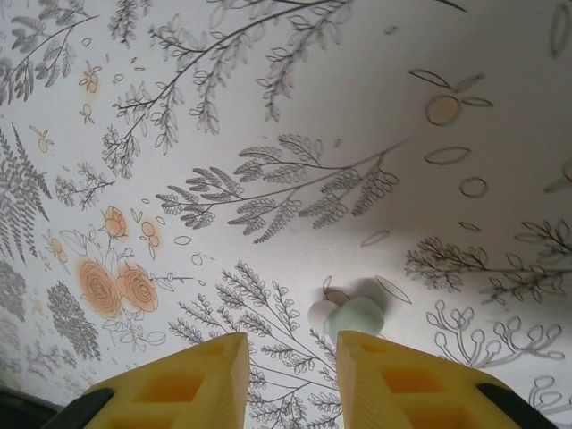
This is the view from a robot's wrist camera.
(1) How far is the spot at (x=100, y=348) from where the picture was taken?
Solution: 23.9 centimetres.
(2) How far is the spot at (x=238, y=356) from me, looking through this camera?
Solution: 7.8 centimetres.
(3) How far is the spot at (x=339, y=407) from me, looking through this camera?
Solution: 14.5 centimetres.
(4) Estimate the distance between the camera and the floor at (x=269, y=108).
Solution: 11.9 centimetres.
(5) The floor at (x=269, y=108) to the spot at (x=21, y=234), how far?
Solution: 23.0 centimetres.
